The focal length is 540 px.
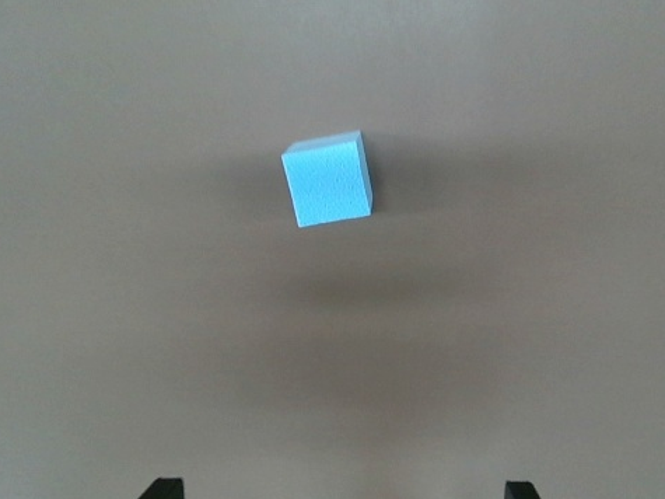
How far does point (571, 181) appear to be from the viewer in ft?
1.544

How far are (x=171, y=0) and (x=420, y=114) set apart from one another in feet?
0.716

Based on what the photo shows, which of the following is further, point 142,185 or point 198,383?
point 198,383

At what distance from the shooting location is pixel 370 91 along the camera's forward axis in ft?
1.520

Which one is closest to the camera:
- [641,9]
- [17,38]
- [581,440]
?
[641,9]

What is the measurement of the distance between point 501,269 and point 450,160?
0.118 m

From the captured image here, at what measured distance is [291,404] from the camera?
0.589 metres

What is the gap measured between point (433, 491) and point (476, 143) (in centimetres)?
40.5

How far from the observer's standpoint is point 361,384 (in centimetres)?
57.1

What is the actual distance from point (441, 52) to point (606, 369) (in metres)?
0.357

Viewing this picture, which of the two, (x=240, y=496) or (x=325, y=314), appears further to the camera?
(x=240, y=496)

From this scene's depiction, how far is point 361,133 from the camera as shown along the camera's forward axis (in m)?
0.477

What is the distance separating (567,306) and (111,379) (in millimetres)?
485

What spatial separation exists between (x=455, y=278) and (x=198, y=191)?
0.831ft

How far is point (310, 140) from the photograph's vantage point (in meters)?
0.481

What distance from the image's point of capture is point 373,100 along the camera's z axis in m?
0.465

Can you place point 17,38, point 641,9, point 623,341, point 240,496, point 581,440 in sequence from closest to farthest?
point 641,9 < point 17,38 < point 623,341 < point 581,440 < point 240,496

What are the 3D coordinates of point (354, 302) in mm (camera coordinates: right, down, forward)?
(23, 52, 536)

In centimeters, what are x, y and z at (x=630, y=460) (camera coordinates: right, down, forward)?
(33.9, 24.0, 57.3)

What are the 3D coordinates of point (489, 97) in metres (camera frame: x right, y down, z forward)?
(0.132, -0.127, 0.454)

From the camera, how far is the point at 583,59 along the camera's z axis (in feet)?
1.426

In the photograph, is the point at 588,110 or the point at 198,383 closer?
the point at 588,110

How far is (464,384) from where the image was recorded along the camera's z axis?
55.8cm
